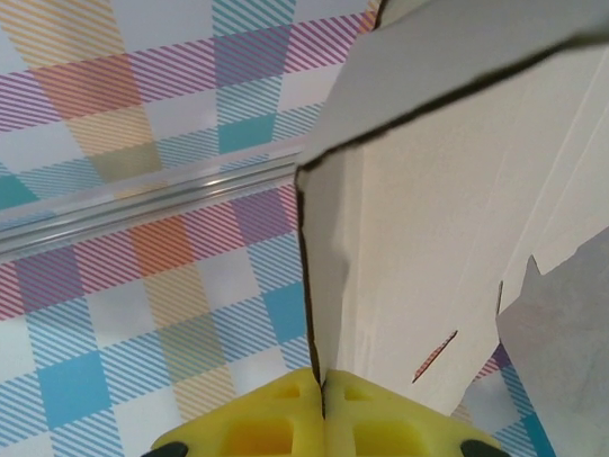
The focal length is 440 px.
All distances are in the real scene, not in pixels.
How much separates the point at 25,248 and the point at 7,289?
6.8cm

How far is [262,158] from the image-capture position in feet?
2.53

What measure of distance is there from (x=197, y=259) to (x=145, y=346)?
0.16 metres

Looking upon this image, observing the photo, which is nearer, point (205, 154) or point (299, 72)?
point (299, 72)

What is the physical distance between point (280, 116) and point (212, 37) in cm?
21.2

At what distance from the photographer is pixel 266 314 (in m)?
0.73

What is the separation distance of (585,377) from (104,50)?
677 mm

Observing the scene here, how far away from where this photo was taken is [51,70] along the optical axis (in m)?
0.42

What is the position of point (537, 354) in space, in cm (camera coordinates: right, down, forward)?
(34.2, 18.4, 63.7)

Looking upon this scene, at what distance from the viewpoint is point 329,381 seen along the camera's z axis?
8.3cm

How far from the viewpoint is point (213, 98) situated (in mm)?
557

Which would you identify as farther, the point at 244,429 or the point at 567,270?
the point at 567,270

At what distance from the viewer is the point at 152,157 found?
0.63 metres

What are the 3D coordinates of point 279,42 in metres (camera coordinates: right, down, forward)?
(-0.028, -0.211, 0.500)

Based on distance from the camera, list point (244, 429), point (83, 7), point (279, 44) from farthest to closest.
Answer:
point (279, 44) → point (83, 7) → point (244, 429)

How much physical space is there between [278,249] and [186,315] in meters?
0.19

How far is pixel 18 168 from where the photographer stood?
54.9 centimetres

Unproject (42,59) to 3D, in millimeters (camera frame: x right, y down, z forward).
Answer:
(-240, -155, 406)

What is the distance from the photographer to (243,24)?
17.90 inches

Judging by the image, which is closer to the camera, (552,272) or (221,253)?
(552,272)

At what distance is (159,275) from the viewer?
2.381 feet

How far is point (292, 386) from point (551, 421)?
2.386 feet

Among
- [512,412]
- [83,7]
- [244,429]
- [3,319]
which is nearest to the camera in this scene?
[244,429]
